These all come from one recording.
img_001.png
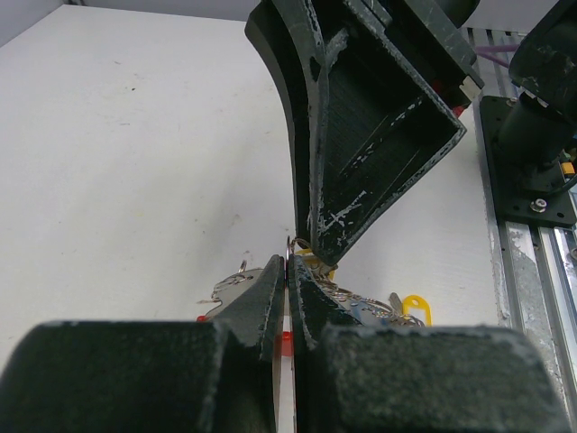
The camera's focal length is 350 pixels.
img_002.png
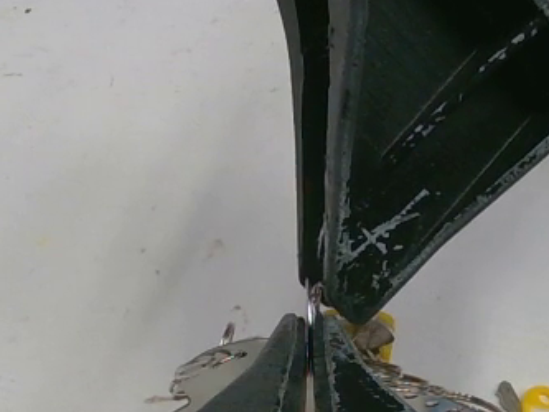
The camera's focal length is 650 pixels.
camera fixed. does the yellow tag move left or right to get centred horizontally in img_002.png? left
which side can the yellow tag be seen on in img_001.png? right
